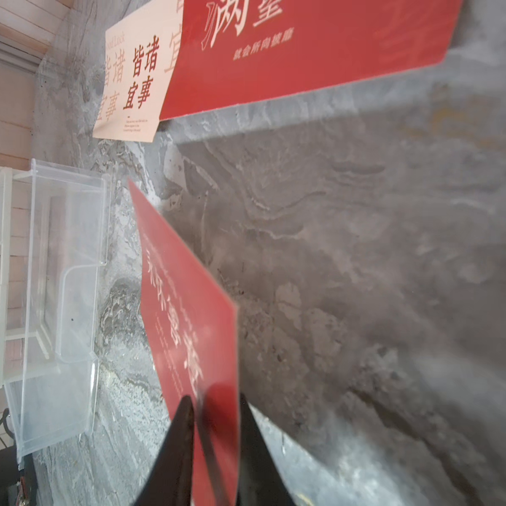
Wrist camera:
Up or down, going by the wrist camera, to point the end effector at the red card near (260,49)? Tell me briefly. Up, as the camera sees it.
Looking down the gripper's axis, how far ahead of the tips is the red card near (260,49)? Tell me briefly. 7.8 cm along the approach axis.
I need to line up with the red card near (260,49). How far sideways? Tell me briefly. About 1.8 cm right, I think.
